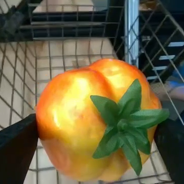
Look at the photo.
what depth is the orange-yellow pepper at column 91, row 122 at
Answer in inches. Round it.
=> 3
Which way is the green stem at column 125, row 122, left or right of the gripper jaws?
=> right
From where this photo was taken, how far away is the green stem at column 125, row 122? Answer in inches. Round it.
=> 3
